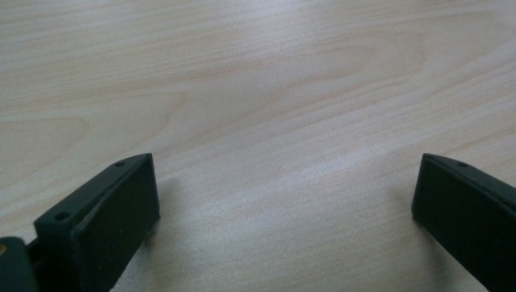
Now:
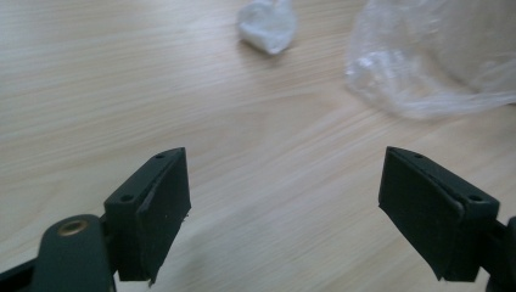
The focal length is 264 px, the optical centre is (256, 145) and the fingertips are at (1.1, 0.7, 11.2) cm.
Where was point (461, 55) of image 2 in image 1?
out of view
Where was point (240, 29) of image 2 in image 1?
out of view
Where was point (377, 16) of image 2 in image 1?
out of view
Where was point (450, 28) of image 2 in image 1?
out of view
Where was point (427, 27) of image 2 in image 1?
out of view
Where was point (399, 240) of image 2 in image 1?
out of view
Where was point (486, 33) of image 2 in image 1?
out of view
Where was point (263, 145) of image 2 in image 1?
[426, 72]
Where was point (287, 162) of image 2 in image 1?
[462, 96]
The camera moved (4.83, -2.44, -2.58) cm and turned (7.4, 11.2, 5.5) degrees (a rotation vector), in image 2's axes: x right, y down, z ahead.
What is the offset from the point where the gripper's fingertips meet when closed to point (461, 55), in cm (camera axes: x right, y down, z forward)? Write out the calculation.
Match in image 1: out of view, so can't triangulate
Estimated depth: about 22.5 cm
Right of the camera: about 17.7 cm
Down from the camera: about -7.8 cm
Offset = (right, down, depth) - fingertips = (17.7, -7.8, 22.5) - (1.1, 0.7, 11.2) = (16.6, -8.5, 11.3) cm
Would the fingertips close on that exact spot? no
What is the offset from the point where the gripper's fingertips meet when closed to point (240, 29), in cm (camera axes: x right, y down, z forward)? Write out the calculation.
Match in image 1: out of view, so can't triangulate
Estimated depth: about 21.7 cm
Right of the camera = (x - centre x) * depth / focal length = (240 - 256) * 21.7 / 264 = -1.3 cm
Down from the camera = (y - centre y) * depth / focal length = (29 - 145) * 21.7 / 264 = -9.5 cm
Offset = (right, down, depth) - fingertips = (-1.3, -9.5, 21.7) - (1.1, 0.7, 11.2) = (-2.4, -10.2, 10.5) cm
Would the fingertips close on that exact spot? no
